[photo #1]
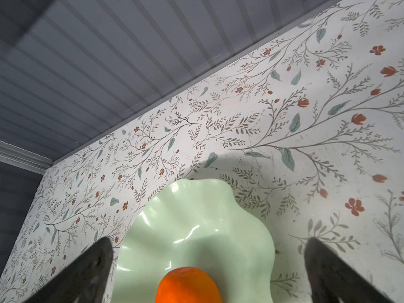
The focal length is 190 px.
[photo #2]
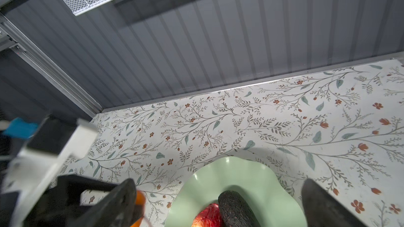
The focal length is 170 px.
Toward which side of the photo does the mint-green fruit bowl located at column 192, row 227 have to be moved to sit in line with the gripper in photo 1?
right
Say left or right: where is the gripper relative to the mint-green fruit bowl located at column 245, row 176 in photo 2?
left
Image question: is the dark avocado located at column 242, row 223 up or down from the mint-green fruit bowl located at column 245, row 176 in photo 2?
down
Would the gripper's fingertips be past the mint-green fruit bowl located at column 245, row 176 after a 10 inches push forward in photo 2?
yes
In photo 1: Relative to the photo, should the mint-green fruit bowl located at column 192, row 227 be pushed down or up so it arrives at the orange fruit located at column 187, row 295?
down
